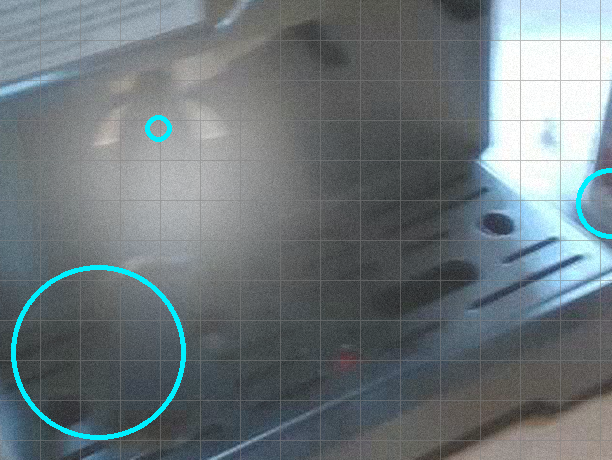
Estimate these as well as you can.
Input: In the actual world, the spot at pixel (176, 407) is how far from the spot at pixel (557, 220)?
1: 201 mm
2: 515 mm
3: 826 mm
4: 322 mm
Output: 4
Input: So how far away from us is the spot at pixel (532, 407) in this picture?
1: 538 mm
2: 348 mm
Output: 1
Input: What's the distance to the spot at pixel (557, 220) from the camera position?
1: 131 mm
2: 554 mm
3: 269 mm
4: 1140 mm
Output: 2
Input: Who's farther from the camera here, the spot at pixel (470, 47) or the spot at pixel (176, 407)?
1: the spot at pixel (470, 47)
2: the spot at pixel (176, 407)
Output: 1
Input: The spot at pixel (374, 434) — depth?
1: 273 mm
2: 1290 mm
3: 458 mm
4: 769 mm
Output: 3
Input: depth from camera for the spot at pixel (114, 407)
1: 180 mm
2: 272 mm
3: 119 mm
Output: 2
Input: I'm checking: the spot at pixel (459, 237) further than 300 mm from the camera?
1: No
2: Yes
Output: 2
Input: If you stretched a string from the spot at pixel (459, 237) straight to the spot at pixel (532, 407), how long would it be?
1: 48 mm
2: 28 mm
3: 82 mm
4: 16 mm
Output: 3
